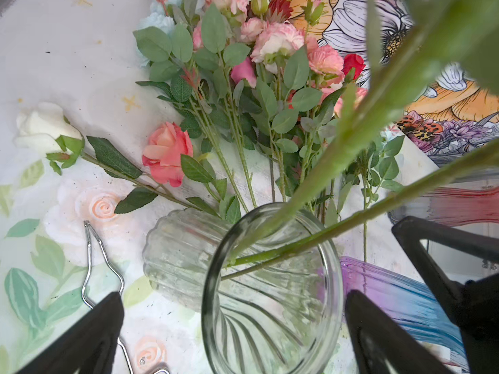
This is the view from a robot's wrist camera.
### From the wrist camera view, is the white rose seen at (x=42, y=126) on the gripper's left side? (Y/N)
Y

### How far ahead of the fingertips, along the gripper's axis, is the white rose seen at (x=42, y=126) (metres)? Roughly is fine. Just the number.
0.15

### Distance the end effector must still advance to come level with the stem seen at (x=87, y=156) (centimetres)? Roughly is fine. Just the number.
18

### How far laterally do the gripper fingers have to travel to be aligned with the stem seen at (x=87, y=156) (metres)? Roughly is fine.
0.17 left

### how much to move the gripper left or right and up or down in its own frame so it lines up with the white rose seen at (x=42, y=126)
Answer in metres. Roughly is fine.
0.18 left; 0.03 up

